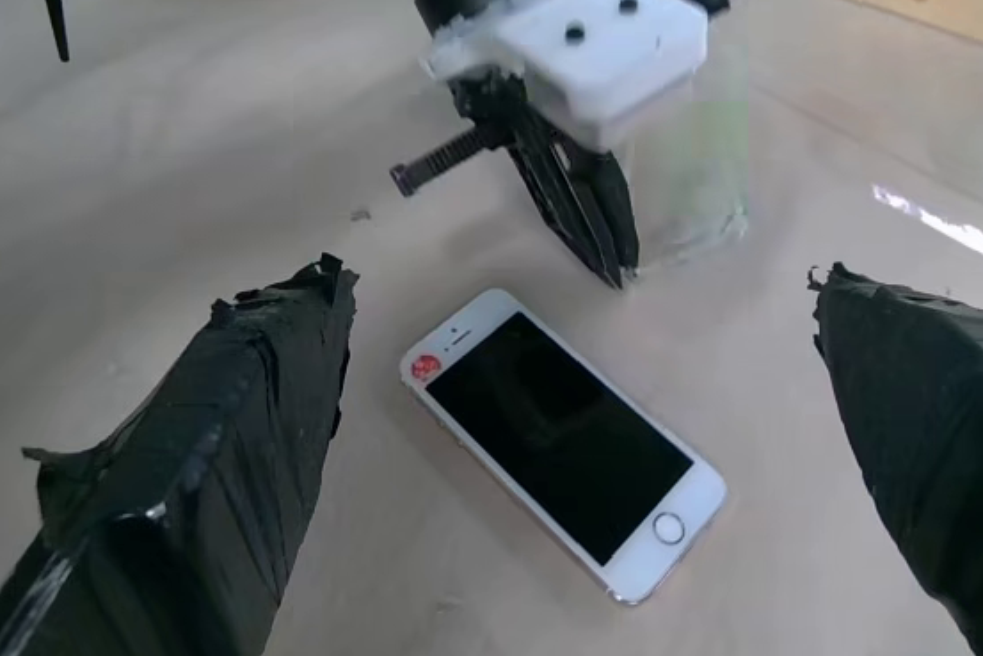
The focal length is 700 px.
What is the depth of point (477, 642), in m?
0.207
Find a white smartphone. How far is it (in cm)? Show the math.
Location: (624, 493)
Endpoints: (449, 320), (683, 554)
Size in pixels = sqrt((683 - 449)^2 + (554 - 320)^2) = 331 px
Actual size: about 11.6 cm
Distance = focal length * actual size / size in pixels = 700 * 11.6 / 331 = 24.5 cm
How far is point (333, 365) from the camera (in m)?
0.094
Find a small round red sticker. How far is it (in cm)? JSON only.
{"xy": [427, 367], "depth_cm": 26.1}
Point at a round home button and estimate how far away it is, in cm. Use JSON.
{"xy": [669, 527], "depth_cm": 22.3}
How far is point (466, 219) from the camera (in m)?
0.312
